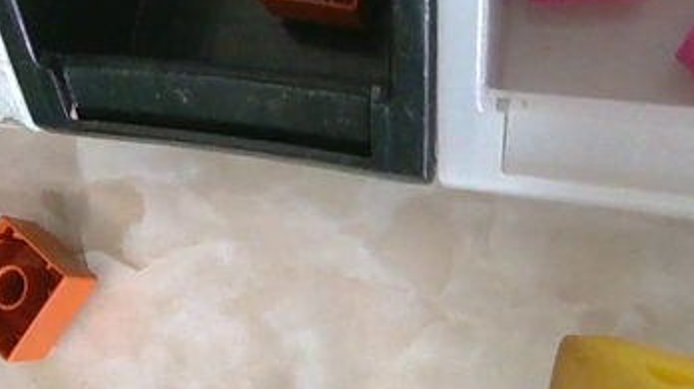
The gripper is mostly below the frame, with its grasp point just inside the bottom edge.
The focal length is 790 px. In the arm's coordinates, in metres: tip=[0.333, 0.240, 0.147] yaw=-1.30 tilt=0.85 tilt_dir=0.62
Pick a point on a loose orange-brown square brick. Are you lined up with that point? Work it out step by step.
Loose orange-brown square brick: pixel (18, 288)
Where the gripper would land if lowered straight down: (415, 363)
Gap right in the image ~ -0.117 m
Gap up in the image ~ 0.022 m
Image right, in the arm's axes = (cos(yaw), sin(yaw)) = (cos(-1.30), sin(-1.30)) = (0.267, -0.964)
Image up, in the arm's axes = (-sin(yaw), cos(yaw)) = (0.964, 0.267)
Move = gap right * image right + gap up * image up = -0.117 * (0.267, -0.964) + 0.022 * (0.964, 0.267) = (-0.010, 0.119) m
Target = tip + move = (0.333, 0.240) + (-0.010, 0.119) = (0.323, 0.359) m
Distance to move = sqrt((-0.010)**2 + 0.119**2) = 0.119 m
Lined up (within 0.02 m)? 0.119 >= 0.02, so no
